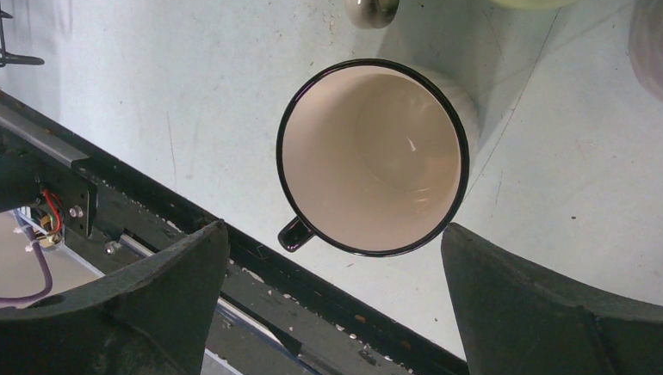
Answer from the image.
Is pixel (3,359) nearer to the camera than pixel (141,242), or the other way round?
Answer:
Pixel (3,359).
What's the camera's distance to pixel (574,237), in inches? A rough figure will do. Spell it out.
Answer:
Nine inches.
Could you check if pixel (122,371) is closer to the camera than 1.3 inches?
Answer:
No.
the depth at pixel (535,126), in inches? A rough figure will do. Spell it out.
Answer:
Eight inches.
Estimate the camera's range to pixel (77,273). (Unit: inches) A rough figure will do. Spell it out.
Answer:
Eighteen inches.
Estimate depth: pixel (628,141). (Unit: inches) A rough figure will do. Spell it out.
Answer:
Eight inches.
